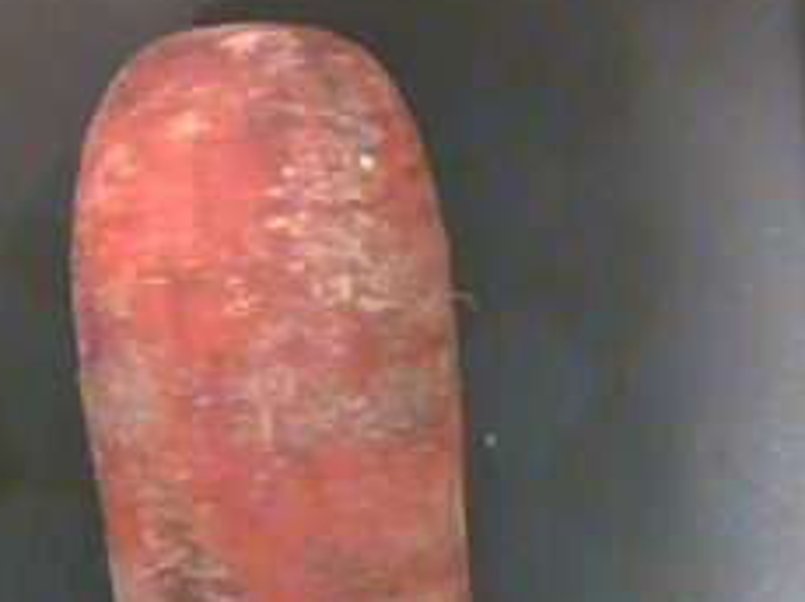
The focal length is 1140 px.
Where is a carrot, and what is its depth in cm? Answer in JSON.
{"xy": [274, 474], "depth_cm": 7.6}
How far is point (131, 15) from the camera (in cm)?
9.8
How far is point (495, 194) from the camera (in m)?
0.101
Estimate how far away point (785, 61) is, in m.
0.101
